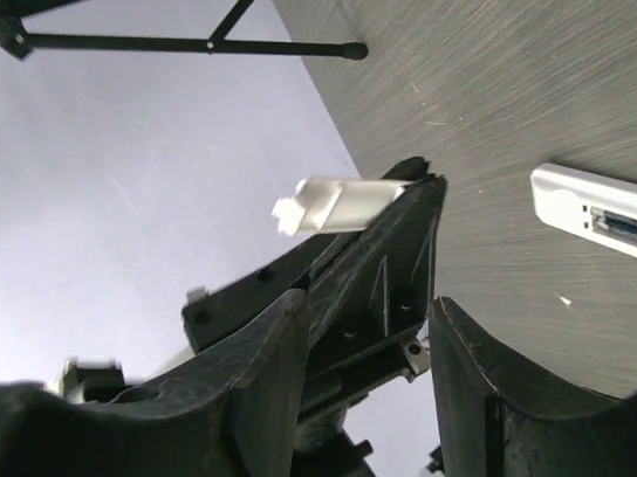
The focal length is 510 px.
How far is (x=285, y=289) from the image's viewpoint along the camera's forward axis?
217 millimetres

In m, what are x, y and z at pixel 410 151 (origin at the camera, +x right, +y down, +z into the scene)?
(0.104, -0.098, 0.560)

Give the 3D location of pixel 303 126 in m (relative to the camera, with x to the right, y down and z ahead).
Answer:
(-0.019, -0.171, 0.785)

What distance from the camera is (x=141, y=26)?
2.408 feet

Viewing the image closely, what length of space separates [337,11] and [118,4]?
0.347m

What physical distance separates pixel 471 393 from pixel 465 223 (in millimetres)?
464

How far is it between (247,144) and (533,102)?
19.19 inches

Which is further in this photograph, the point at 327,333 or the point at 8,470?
the point at 327,333

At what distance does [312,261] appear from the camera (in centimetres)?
21.2

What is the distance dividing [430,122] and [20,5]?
354 millimetres

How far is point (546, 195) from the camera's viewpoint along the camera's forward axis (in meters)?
0.360

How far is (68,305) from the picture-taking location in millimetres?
704

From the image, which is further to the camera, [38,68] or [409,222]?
[38,68]

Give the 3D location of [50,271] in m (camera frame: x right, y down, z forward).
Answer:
(-0.344, 0.044, 0.700)

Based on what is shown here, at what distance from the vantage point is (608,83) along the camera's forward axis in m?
0.288

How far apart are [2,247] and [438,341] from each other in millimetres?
713

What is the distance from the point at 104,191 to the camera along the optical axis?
2.357 feet

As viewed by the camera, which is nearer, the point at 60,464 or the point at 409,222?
the point at 60,464

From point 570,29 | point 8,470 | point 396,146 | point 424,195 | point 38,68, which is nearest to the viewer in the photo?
point 8,470

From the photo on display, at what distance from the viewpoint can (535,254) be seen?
17.16 inches

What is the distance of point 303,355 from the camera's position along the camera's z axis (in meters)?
0.135

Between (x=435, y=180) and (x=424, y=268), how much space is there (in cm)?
4.5

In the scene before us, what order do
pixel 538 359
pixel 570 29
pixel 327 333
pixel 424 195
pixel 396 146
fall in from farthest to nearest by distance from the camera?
pixel 396 146 → pixel 538 359 → pixel 570 29 → pixel 327 333 → pixel 424 195
